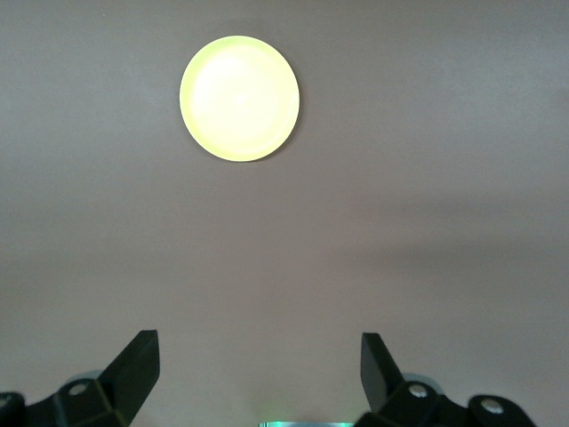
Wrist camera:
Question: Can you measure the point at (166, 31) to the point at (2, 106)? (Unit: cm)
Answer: It comes to 30.1 cm.

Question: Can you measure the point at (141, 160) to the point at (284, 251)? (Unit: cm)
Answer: It comes to 28.6 cm.

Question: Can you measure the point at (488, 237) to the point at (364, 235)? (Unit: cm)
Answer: It comes to 21.1 cm.

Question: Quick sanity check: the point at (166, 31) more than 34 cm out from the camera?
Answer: yes

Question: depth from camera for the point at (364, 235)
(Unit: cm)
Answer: Estimated at 58.9 cm.

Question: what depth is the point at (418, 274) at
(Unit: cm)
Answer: Roughly 60.4 cm.

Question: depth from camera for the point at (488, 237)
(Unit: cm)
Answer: It's 58.3 cm away.

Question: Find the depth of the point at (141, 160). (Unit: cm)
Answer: About 57.2 cm.

